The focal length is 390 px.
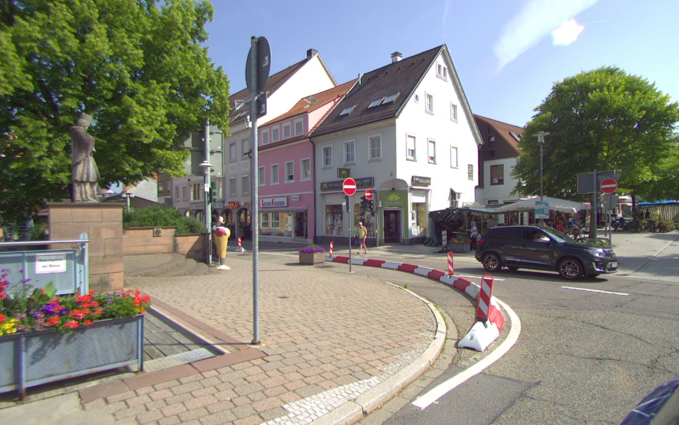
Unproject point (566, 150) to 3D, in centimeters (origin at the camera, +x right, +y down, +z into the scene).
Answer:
(1170, -310, 2061)

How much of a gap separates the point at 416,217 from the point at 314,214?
24.9 feet

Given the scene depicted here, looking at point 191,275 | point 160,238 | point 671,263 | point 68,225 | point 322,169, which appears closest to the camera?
point 68,225

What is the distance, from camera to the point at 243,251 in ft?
77.2

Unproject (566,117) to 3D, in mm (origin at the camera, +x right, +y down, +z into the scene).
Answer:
(13075, -5255, 23015)

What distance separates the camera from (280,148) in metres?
32.1

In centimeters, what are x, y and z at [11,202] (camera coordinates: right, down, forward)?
(-1237, -35, 1448)

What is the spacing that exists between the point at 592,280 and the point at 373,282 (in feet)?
21.0

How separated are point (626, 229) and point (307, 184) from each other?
2688 cm

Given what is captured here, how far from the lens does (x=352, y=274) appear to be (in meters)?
12.5

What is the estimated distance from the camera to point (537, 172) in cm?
2282

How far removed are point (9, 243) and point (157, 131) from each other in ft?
33.6

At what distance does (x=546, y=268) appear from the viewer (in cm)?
1232

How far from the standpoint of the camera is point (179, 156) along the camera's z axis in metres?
13.8

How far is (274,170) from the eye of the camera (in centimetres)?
3314

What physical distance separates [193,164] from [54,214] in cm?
1031

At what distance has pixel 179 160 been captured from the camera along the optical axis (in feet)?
45.4

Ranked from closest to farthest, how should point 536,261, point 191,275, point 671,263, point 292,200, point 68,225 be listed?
point 68,225 < point 191,275 < point 536,261 < point 671,263 < point 292,200

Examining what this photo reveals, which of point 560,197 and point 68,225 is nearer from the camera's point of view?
point 68,225

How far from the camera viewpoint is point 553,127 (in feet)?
71.9

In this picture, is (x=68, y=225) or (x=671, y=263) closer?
(x=68, y=225)

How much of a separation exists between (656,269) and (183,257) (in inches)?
652

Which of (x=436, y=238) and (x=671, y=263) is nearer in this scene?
(x=671, y=263)
